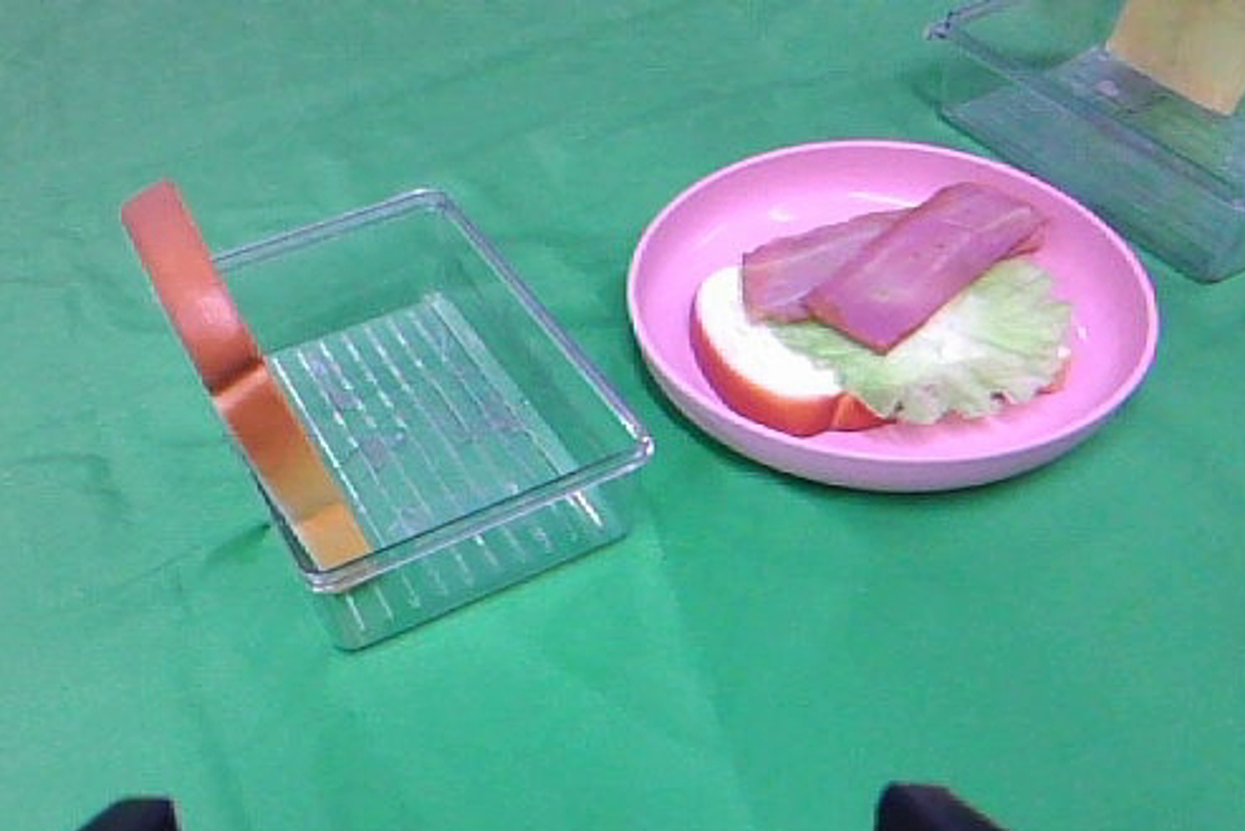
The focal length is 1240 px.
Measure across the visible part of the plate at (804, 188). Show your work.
True size: about 20.8 cm
Opposite edges: (626, 293), (1155, 338)
Size in pixels = sqrt((1155 - 626)^2 + (338 - 293)^2) = 531 px
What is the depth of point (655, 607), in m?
0.451
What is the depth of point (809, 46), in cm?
71.2
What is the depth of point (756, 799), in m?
0.398
